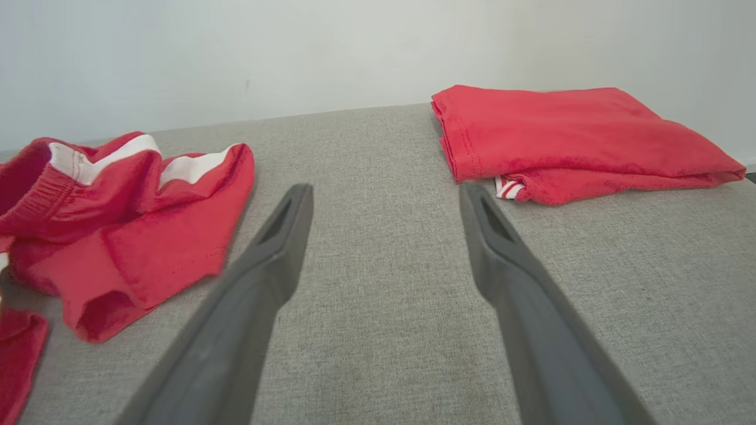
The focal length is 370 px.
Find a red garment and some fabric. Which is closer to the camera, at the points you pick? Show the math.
Red garment: at (569, 146), depth ≈ 26.8 cm
Fabric: at (723, 300), depth ≈ 18.8 cm
Depths: 18.8 < 26.8
Closer to the camera: fabric
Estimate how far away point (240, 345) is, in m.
0.065
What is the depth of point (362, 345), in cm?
17.9
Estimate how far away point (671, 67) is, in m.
0.602
